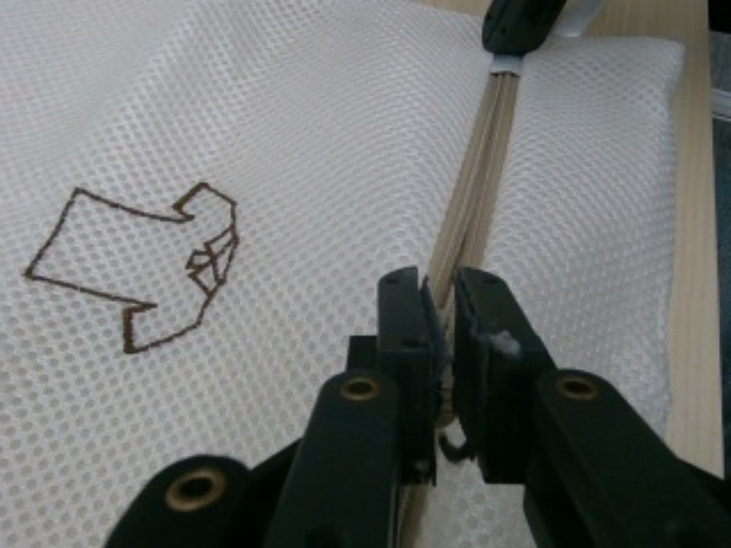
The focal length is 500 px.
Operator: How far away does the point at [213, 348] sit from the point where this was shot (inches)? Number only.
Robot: 6.0
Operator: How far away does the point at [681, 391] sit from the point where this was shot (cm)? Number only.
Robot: 15.3
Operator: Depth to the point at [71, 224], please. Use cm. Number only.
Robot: 17.0
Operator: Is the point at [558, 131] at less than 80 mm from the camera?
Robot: no
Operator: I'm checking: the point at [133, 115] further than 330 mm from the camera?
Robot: no
